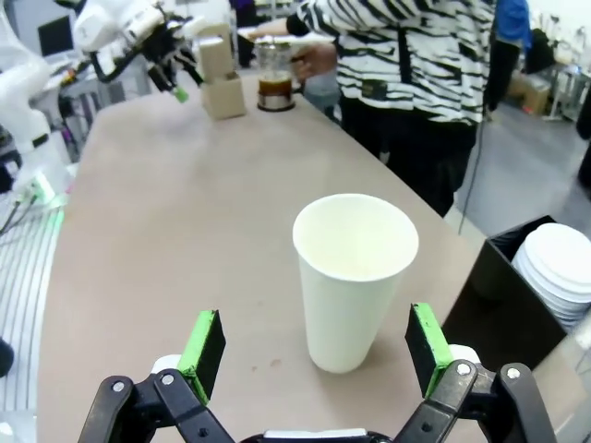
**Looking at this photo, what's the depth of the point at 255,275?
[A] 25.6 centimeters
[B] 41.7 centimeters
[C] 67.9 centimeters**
[B] 41.7 centimeters

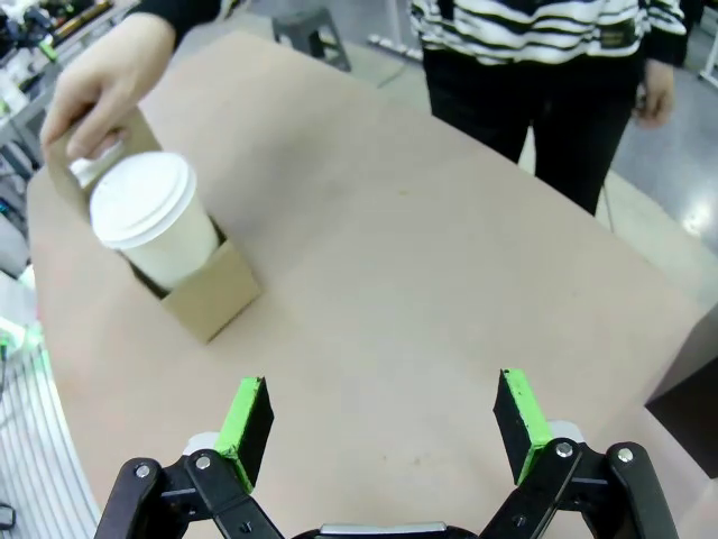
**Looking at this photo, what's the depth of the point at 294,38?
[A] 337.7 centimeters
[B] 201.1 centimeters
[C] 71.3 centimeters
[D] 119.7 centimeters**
[B] 201.1 centimeters

